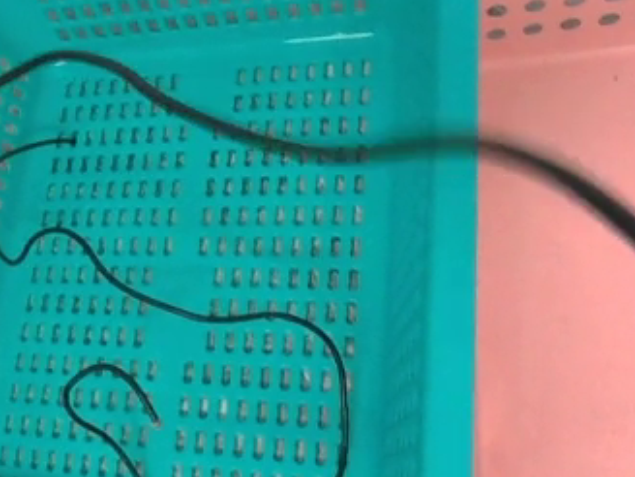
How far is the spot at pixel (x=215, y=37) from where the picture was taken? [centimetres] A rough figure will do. 39 centimetres
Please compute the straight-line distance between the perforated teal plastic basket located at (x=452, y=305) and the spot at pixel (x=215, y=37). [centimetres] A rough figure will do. 22 centimetres
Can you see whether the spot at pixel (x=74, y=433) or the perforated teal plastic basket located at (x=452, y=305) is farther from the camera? the spot at pixel (x=74, y=433)
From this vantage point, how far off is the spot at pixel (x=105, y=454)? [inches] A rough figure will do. 13 inches
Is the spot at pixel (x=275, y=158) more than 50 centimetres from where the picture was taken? no
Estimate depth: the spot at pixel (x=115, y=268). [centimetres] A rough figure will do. 36 centimetres
